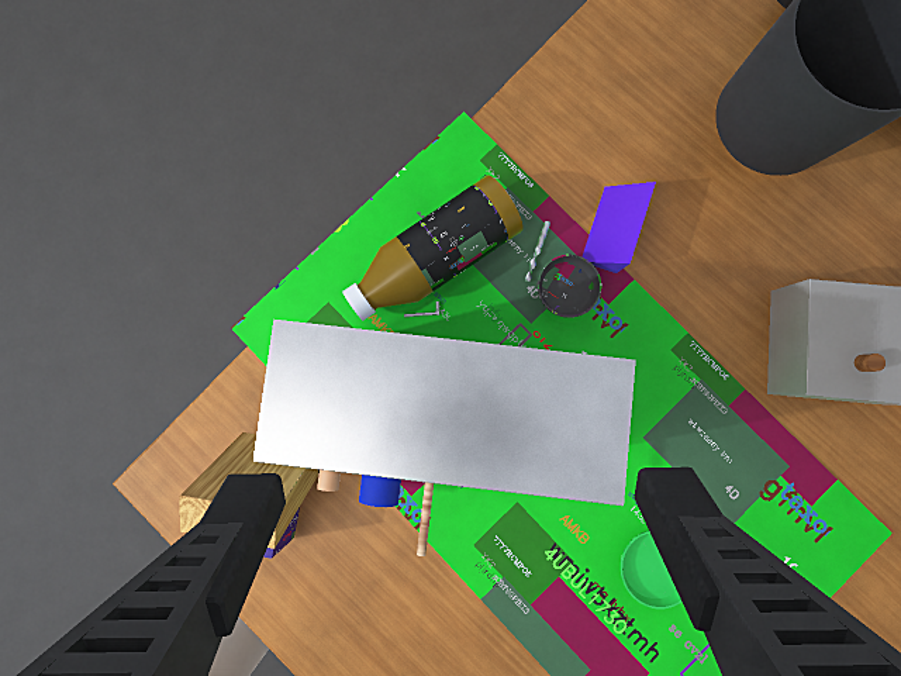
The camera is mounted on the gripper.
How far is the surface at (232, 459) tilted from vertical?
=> 23 degrees
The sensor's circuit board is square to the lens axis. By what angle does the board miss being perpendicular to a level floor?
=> 85 degrees
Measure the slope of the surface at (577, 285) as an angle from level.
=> 0 degrees
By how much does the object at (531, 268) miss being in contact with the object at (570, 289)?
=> 0.3 inches
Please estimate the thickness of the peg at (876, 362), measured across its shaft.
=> 0.5 inches
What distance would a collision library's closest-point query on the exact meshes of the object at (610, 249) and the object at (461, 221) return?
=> 2.5 inches
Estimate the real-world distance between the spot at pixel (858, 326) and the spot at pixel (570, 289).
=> 8.8 inches
